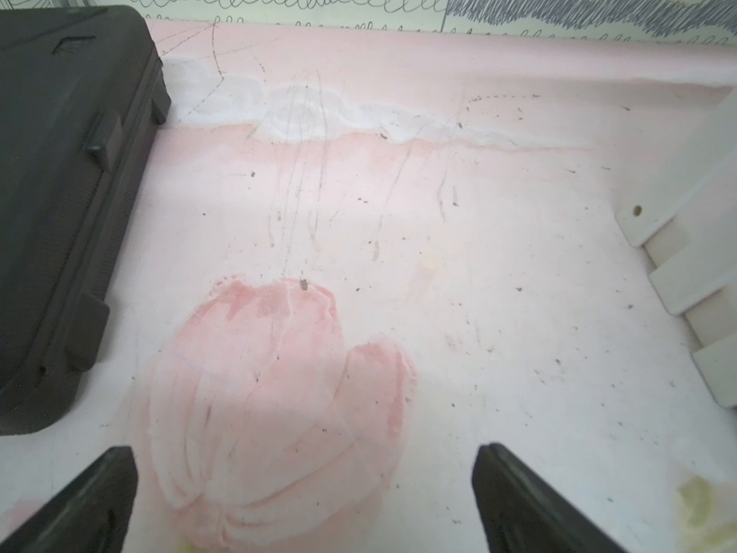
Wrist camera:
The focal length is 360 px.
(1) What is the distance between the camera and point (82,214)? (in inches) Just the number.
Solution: 5.3
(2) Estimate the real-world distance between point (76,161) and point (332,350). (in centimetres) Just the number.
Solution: 13.7
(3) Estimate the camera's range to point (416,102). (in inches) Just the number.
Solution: 11.1
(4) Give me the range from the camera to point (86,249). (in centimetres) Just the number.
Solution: 13.4
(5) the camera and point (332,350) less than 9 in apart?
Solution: Yes
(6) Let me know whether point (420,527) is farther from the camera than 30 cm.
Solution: No
